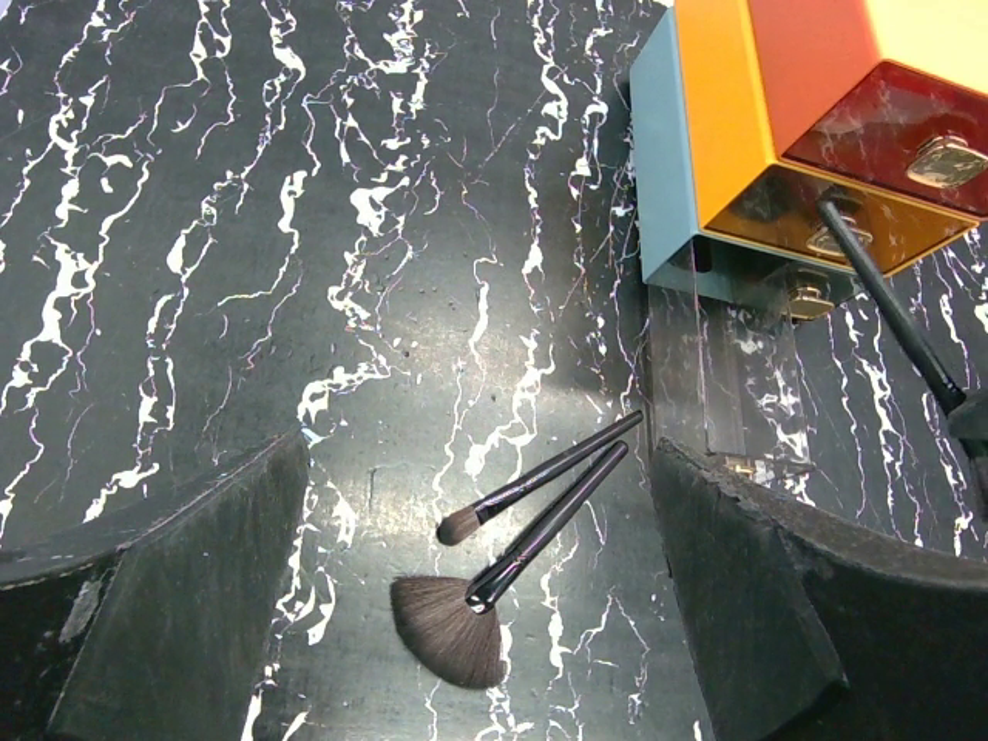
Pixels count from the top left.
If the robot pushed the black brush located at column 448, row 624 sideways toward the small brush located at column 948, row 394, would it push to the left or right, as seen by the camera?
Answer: right
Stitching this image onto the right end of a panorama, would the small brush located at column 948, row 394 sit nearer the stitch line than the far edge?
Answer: no
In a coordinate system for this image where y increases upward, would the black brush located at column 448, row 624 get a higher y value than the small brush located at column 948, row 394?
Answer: no
